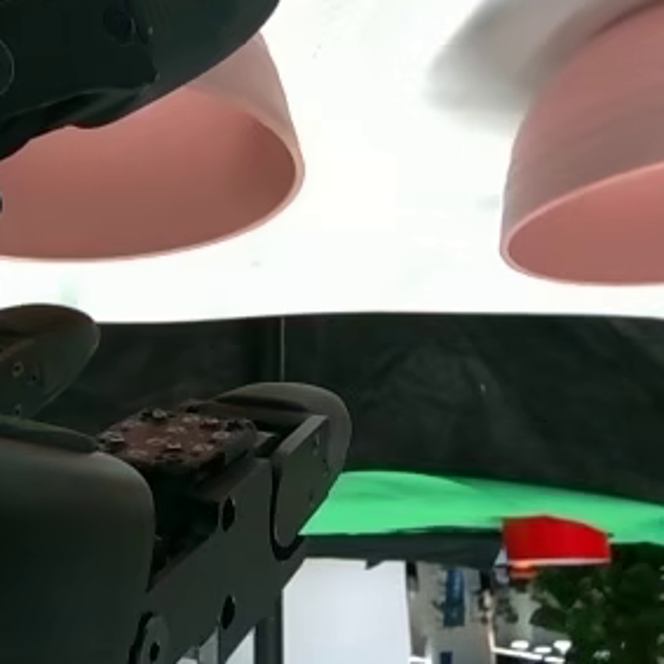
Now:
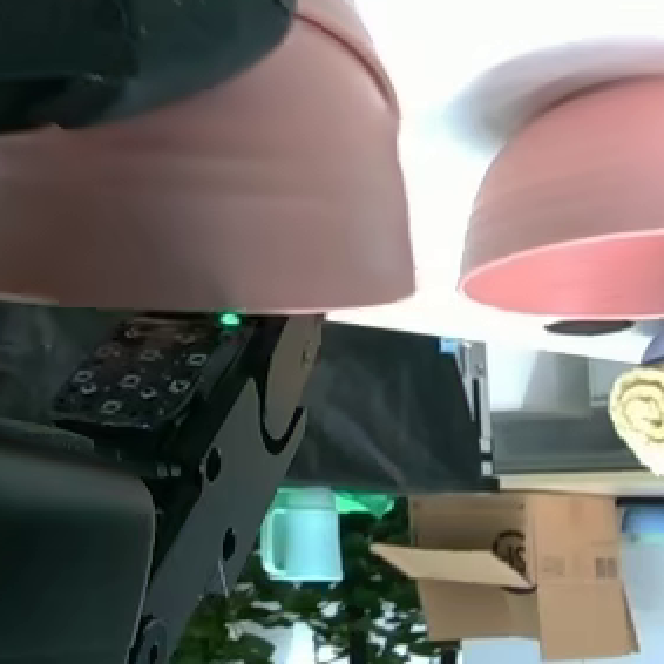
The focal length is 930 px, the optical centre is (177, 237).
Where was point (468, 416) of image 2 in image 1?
out of view
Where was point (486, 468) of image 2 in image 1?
out of view
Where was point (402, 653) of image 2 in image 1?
out of view
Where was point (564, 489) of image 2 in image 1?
out of view
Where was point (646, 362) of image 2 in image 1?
out of view
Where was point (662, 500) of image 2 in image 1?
out of view
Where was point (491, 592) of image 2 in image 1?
out of view
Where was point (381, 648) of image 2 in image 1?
out of view
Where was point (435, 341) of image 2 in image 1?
out of view
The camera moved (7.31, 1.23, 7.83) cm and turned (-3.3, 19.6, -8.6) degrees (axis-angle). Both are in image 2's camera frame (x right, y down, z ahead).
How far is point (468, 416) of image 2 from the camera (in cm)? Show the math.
Match in image 1: out of view, so can't triangulate
Depth by eye ≈ 99.8 cm
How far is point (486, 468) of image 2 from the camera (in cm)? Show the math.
Match in image 1: out of view, so can't triangulate
Depth by eye ≈ 100.4 cm
